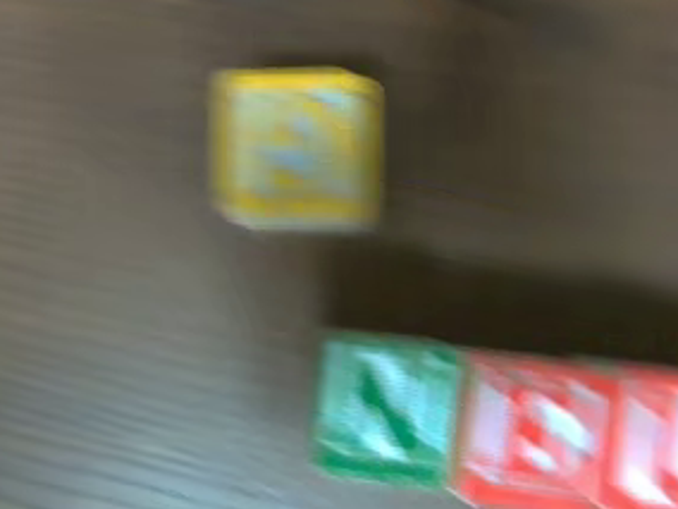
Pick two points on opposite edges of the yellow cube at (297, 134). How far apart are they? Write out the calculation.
Real span ≈ 3.3 cm
Edges: (297, 70), (297, 228)
Apparent span = 228 − 70 = 158 px
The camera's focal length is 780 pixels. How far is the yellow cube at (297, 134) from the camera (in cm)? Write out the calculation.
Distance from the camera = focal length × real span / apparent span = 780 × 3.3 / 158 = 16.3 cm
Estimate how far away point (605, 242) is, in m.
0.187
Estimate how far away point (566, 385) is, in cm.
15.8
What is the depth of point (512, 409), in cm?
15.9
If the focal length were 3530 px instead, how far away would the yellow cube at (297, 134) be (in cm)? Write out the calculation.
Distance from the camera = focal length × real span / apparent span = 3530 × 3.3 / 158 = 73.7 cm
